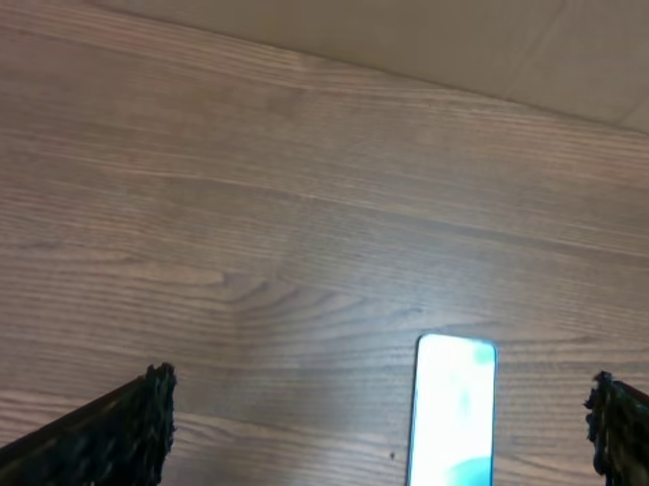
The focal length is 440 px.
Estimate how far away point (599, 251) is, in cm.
47.1
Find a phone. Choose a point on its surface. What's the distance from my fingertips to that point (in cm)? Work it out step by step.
Where the fingertips would meet: pixel (382, 399), depth ≈ 9.5 cm
Phone: pixel (453, 407), depth ≈ 39.3 cm
Forward = object depth - fingertip depth = 39.3 - 9.5 = 29.8 cm
Right of the fingertips ≈ 6.1 cm
Down from the fingertips ≈ 11.3 cm
Distance = √(forward² + right² + down²) = √(29.8² + 6.1² + 11.3²) = 32.4 cm
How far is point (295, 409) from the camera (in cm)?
37.8
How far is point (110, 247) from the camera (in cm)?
39.0
